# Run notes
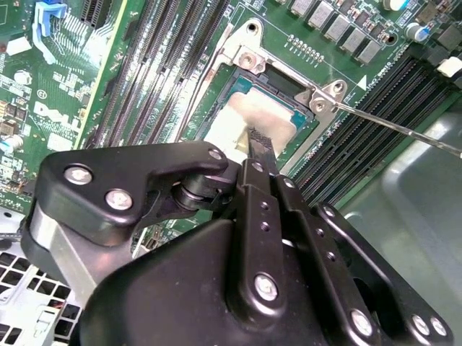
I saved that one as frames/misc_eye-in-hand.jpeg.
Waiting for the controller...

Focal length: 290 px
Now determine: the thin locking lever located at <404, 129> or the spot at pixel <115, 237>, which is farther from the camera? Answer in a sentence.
Out of the thin locking lever located at <404, 129> and the spot at pixel <115, 237>, the one further from the camera is the thin locking lever located at <404, 129>.

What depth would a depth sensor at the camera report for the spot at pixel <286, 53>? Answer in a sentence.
Measured from the camera, the spot at pixel <286, 53> is 5.7 inches away.

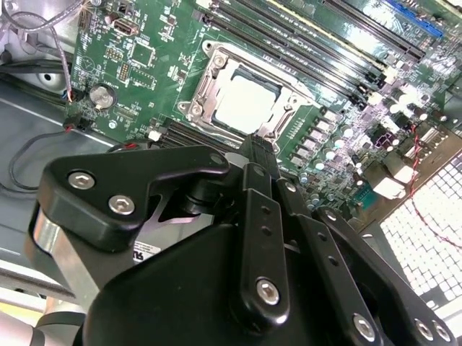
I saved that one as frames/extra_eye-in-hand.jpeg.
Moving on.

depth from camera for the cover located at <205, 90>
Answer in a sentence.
The distance from the camera to the cover located at <205, 90> is 9.2 inches.

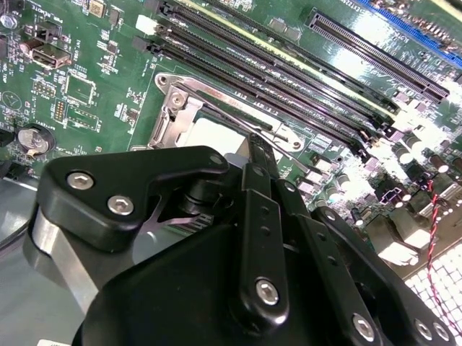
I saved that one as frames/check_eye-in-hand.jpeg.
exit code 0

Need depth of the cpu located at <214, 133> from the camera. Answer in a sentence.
The cpu located at <214, 133> lies at roughly 7.0 inches from the camera.

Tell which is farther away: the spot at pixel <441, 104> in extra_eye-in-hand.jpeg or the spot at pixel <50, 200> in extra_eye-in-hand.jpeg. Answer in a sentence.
Of the spot at pixel <441, 104> in extra_eye-in-hand.jpeg and the spot at pixel <50, 200> in extra_eye-in-hand.jpeg, the camera is farther from the spot at pixel <441, 104> in extra_eye-in-hand.jpeg.

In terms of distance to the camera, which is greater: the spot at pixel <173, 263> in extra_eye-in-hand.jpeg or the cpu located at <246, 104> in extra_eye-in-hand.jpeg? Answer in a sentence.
Between the cpu located at <246, 104> in extra_eye-in-hand.jpeg and the spot at pixel <173, 263> in extra_eye-in-hand.jpeg, the one that lies farther from the camera is the cpu located at <246, 104> in extra_eye-in-hand.jpeg.

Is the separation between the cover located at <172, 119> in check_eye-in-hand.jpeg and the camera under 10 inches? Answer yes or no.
Yes.

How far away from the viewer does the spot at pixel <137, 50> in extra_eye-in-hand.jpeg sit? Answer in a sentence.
Looking through the camera, the spot at pixel <137, 50> in extra_eye-in-hand.jpeg is about 8.9 inches away.

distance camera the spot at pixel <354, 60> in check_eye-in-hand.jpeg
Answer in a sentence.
In camera coordinates, the spot at pixel <354, 60> in check_eye-in-hand.jpeg has a depth of 6.1 inches.

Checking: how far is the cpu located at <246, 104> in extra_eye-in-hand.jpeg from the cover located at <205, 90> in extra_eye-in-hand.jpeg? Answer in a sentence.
Measured in 3D, the distance from the cpu located at <246, 104> in extra_eye-in-hand.jpeg to the cover located at <205, 90> in extra_eye-in-hand.jpeg is 1.4 inches.

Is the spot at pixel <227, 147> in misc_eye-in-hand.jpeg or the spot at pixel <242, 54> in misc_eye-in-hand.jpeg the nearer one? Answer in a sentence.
In the depth comparison of the spot at pixel <227, 147> in misc_eye-in-hand.jpeg and the spot at pixel <242, 54> in misc_eye-in-hand.jpeg, the closer one is the spot at pixel <242, 54> in misc_eye-in-hand.jpeg.

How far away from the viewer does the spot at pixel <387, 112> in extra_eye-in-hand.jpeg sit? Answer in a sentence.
Relative to the camera, the spot at pixel <387, 112> in extra_eye-in-hand.jpeg sits at a depth of 9.6 inches.

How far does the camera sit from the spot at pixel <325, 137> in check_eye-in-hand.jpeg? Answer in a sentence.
The camera sees the spot at pixel <325, 137> in check_eye-in-hand.jpeg at a depth of 7.3 inches.

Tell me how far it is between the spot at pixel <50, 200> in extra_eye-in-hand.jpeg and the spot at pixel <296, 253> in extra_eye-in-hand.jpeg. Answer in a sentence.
The spot at pixel <50, 200> in extra_eye-in-hand.jpeg and the spot at pixel <296, 253> in extra_eye-in-hand.jpeg are 2.8 inches apart.

